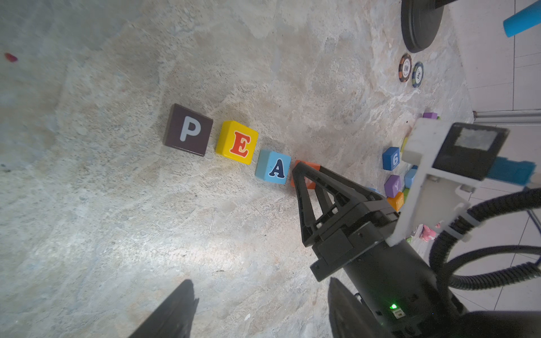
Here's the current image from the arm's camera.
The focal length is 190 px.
I'm about to grab the block at pixel (235, 147). How wide is it (inches)? Leave out the unit. 1.2
Determine the physical width of the cube at pixel (273, 162). Use inches. Leave out the unit. 1.3
How far is it from the cube at pixel (273, 162) over to the block at pixel (235, 147) (inches)? Leave out the unit. 1.8
